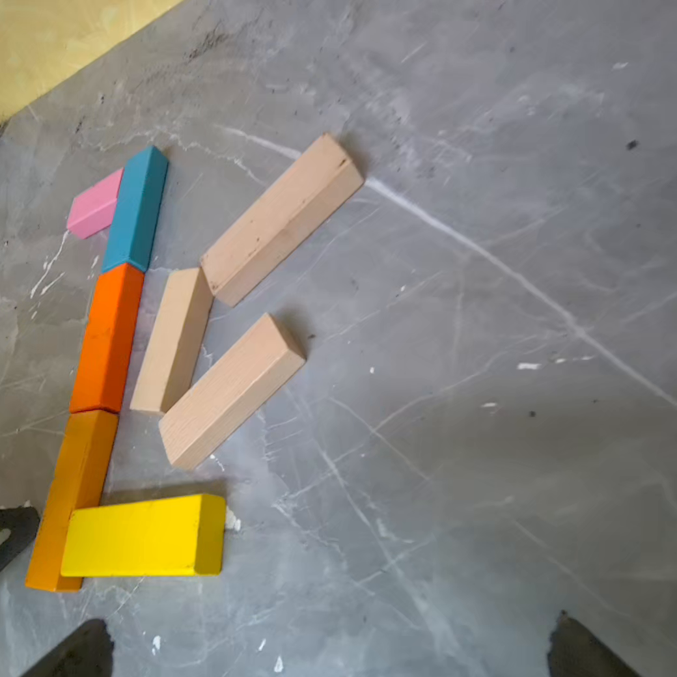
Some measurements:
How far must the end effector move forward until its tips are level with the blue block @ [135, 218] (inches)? 10 in
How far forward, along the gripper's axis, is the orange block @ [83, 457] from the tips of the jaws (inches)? 5 in
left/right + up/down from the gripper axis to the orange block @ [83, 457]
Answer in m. Left 0.13 m, down 0.05 m
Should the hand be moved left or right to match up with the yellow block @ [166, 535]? Left
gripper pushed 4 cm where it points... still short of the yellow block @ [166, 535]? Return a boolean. True
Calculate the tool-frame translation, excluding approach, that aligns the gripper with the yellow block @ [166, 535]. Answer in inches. Left 3 in, down 2 in
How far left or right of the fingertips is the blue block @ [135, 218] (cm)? Left 12 cm
